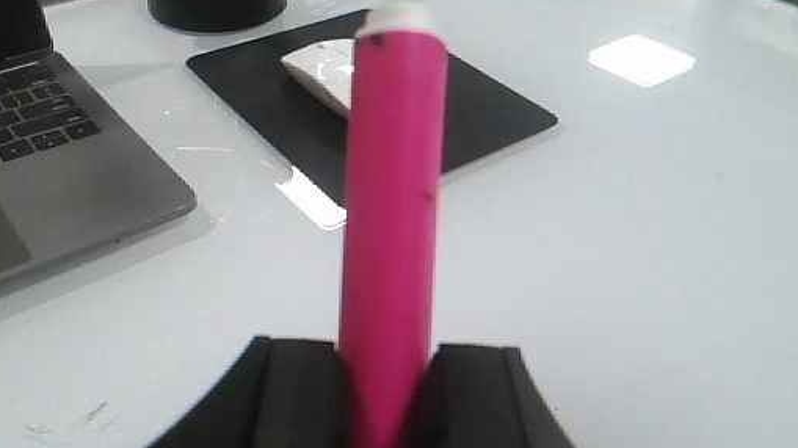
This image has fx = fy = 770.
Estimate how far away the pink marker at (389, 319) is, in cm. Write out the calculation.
Actual size ~ 1.3 cm
Edges: (341, 317), (430, 322)
Size in pixels = sqrt((430 - 341)**2 + (322 - 317)**2) = 89 px
Depth = focal length * actual size / size in pixels = 770 * 1.3 / 89 = 11.2 cm
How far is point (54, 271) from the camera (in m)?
0.369
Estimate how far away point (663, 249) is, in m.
0.390
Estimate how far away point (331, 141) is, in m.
0.457
